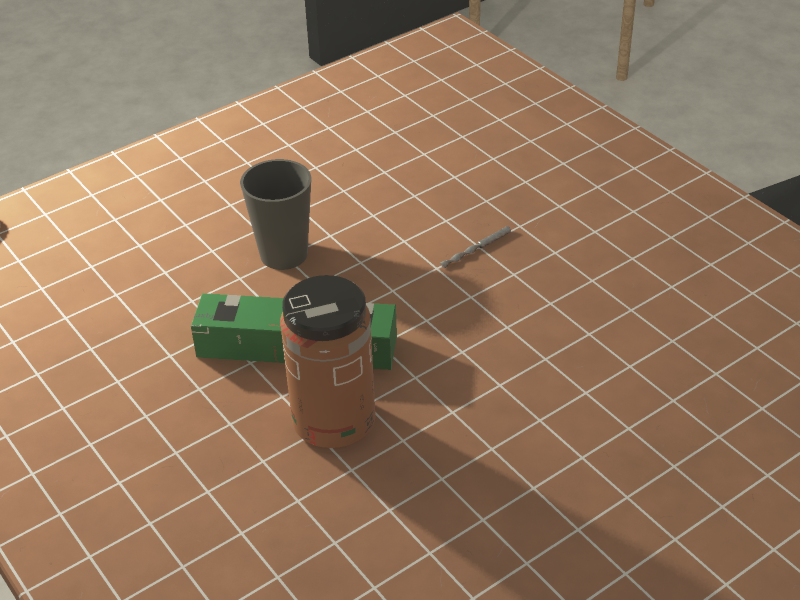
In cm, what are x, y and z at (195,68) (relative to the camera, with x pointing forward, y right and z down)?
(326.4, -52.0, -58.9)

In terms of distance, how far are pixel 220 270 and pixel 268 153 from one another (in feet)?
0.689

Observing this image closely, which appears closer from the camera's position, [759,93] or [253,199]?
[253,199]

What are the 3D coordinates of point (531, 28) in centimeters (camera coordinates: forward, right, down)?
(337.1, 34.5, -71.3)

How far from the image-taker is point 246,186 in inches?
50.98

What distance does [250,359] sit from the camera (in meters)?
1.228

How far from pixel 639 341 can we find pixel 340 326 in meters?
0.338

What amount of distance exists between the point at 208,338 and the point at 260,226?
0.139m

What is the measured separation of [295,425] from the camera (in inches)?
45.12

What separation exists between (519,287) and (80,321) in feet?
1.447

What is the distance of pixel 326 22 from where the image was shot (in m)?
3.185

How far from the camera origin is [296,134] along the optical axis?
1513 mm

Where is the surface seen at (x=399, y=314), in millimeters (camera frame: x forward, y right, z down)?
(1275, -1, 14)

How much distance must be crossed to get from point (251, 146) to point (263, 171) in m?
0.195

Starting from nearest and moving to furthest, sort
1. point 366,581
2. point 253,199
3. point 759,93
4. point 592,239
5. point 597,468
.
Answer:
point 366,581 → point 597,468 → point 253,199 → point 592,239 → point 759,93

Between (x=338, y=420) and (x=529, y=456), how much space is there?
17.2 centimetres

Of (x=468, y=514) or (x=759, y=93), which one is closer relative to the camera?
(x=468, y=514)

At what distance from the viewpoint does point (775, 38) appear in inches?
130.07

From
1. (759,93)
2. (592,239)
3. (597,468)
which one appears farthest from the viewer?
(759,93)

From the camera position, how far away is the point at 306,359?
1069mm

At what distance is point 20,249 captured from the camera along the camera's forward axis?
1.365m

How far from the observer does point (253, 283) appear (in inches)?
51.77

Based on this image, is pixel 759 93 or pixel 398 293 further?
pixel 759 93
